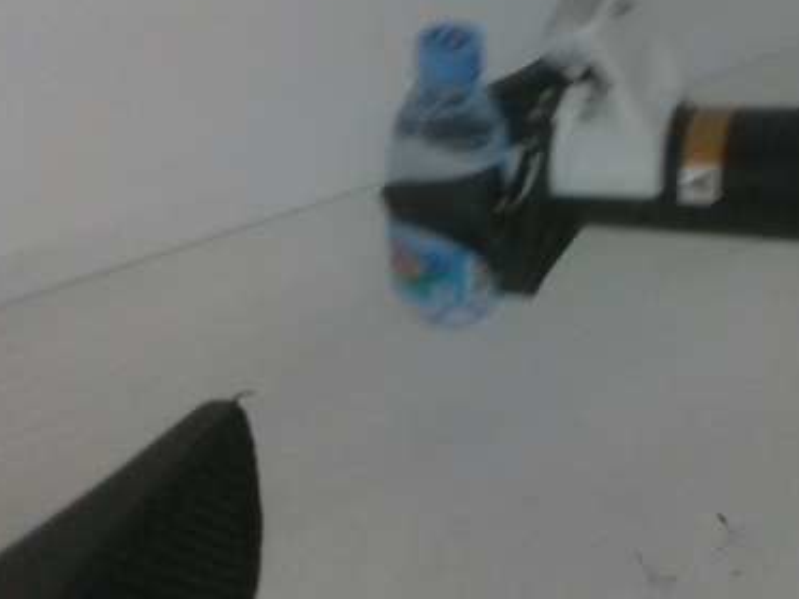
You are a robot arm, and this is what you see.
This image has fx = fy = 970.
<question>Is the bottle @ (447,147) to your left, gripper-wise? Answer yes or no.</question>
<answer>Yes</answer>
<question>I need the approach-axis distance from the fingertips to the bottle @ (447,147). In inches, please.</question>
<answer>The bottle @ (447,147): 12.4 in.</answer>
